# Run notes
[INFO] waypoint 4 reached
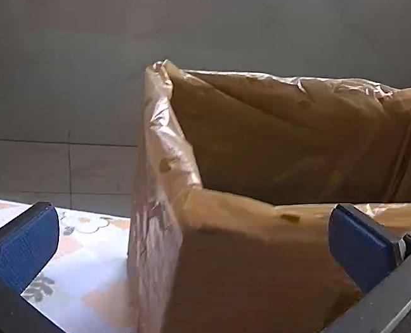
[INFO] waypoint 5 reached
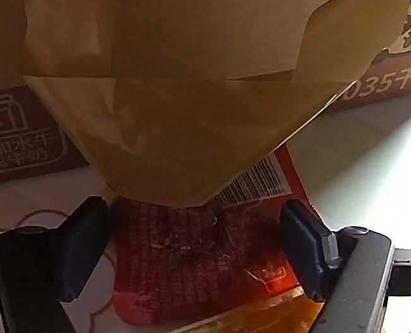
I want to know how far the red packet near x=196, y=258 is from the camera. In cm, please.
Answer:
I'd estimate 15.3 cm.
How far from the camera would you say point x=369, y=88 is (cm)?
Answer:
Somewhere near 18.9 cm.
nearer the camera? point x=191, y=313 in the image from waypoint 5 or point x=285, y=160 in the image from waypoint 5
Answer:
The nearer one is point x=191, y=313 in the image from waypoint 5.
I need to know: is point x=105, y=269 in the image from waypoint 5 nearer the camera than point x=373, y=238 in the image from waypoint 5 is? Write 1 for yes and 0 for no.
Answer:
0
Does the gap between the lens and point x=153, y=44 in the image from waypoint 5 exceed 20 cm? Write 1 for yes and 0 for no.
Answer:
0
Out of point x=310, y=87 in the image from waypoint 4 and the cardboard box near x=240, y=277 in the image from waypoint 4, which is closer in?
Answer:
the cardboard box near x=240, y=277 in the image from waypoint 4
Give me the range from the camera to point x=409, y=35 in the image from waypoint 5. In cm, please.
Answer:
Approximately 16.0 cm.
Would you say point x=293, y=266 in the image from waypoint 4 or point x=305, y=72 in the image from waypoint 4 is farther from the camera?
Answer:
Point x=305, y=72 in the image from waypoint 4, by depth.
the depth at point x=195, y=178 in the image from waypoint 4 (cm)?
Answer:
That's 23.3 cm.
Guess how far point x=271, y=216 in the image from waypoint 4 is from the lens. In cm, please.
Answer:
The depth is 23.0 cm.
